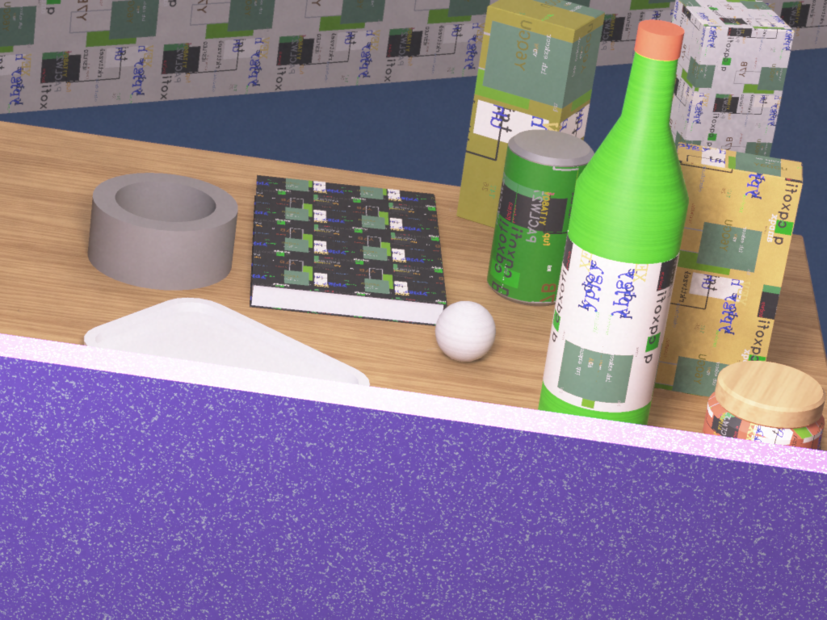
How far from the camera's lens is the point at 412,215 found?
213.9cm

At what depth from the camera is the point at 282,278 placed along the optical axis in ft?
6.554

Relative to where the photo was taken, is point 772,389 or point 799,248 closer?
point 772,389

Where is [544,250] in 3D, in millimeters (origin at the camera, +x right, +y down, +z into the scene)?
(99, -45, 2035)

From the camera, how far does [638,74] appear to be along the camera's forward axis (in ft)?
5.736

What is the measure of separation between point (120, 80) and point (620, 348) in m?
3.225

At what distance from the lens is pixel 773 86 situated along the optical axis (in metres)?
2.102

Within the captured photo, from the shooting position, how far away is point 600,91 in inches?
210.50

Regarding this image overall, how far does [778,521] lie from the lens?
1.116m

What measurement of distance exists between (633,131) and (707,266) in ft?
0.613

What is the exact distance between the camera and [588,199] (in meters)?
1.772

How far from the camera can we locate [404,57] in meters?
5.227

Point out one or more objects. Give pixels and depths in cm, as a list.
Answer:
- ball (465, 331): 192.7 cm
- can (535, 215): 202.3 cm

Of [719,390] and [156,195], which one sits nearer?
[719,390]

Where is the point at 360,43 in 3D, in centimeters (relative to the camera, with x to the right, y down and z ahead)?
(-10.1, -51.0, 516.0)

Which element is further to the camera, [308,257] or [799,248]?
[799,248]

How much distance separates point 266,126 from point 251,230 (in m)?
2.836

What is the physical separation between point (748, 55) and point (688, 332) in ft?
0.879
